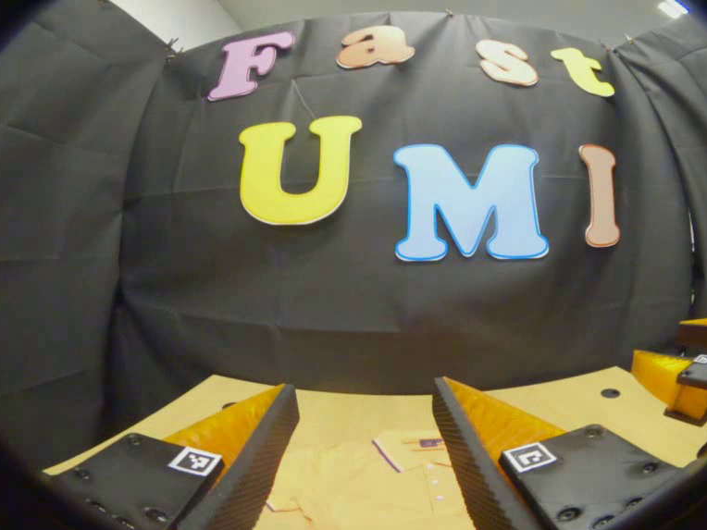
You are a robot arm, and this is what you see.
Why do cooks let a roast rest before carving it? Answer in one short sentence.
Resting helps the meat keep its juices when it is cut.
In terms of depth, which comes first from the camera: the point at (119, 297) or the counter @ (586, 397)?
The counter @ (586, 397).
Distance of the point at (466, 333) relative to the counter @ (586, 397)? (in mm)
379 mm.
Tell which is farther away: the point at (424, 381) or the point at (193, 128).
The point at (193, 128).
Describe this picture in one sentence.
A gripper with orange and black fingers is over a light tan table with a folded yellowish garment on it, in front of a black backdrop with large colourful letters reading "Fast UMI".
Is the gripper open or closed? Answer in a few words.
It is open.
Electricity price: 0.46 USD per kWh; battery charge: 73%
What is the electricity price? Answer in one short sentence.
The electricity price is 0.46 USD per kWh.
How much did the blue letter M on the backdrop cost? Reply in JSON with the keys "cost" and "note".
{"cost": null, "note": "The photo doesn't show what the letter cost."}
